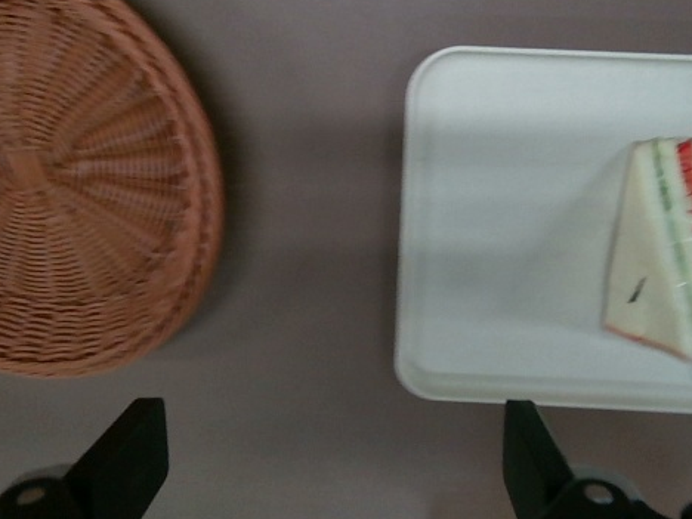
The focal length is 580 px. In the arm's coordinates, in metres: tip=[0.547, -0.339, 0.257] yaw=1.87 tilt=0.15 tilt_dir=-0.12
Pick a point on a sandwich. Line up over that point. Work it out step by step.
Sandwich: pixel (679, 250)
Going straight down, the gripper lands at: (385, 189)
Gap right in the picture: about 0.181 m
Gap up in the picture: about -0.021 m
Picture right, in the arm's axes = (cos(yaw), sin(yaw)) = (cos(1.87), sin(1.87)) = (-0.295, 0.956)
Picture up, in the arm's axes = (-sin(yaw), cos(yaw)) = (-0.956, -0.295)
Move = gap right * picture right + gap up * picture up = 0.181 * (-0.295, 0.956) + (-0.021) * (-0.956, -0.295) = (-0.033, 0.179) m
Target = tip + move = (0.547, -0.339) + (-0.033, 0.179) = (0.514, -0.160) m
Distance to move = sqrt((-0.033)^2 + 0.179^2) = 0.182 m
Lined up already (within 0.02 m)? 0.182 >= 0.02, so no
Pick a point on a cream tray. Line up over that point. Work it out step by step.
Cream tray: pixel (497, 229)
Going straight down, the gripper lands at: (385, 189)
Gap right in the picture: about 0.080 m
Gap up in the picture: about -0.029 m
Picture right, in the arm's axes = (cos(yaw), sin(yaw)) = (cos(1.87), sin(1.87)) = (-0.295, 0.956)
Picture up, in the arm's axes = (-sin(yaw), cos(yaw)) = (-0.956, -0.295)
Move = gap right * picture right + gap up * picture up = 0.080 * (-0.295, 0.956) + (-0.029) * (-0.956, -0.295) = (0.004, 0.085) m
Target = tip + move = (0.547, -0.339) + (0.004, 0.085) = (0.551, -0.254) m
Distance to move = sqrt(0.004^2 + 0.085^2) = 0.085 m
Lined up already (within 0.02 m)? 0.085 >= 0.02, so no
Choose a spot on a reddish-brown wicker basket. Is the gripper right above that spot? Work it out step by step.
Reddish-brown wicker basket: pixel (37, 155)
Going straight down, the gripper lands at: (385, 189)
Gap right in the picture: about -0.243 m
Gap up in the picture: about 0.027 m
Picture right, in the arm's axes = (cos(yaw), sin(yaw)) = (cos(1.87), sin(1.87)) = (-0.295, 0.956)
Picture up, in the arm's axes = (-sin(yaw), cos(yaw)) = (-0.956, -0.295)
Move = gap right * picture right + gap up * picture up = -0.243 * (-0.295, 0.956) + 0.027 * (-0.956, -0.295) = (0.046, -0.240) m
Target = tip + move = (0.547, -0.339) + (0.046, -0.240) = (0.593, -0.579) m
Distance to move = sqrt(0.046^2 + (-0.240)^2) = 0.244 m
Lined up (within 0.02 m)? 0.244 >= 0.02, so no
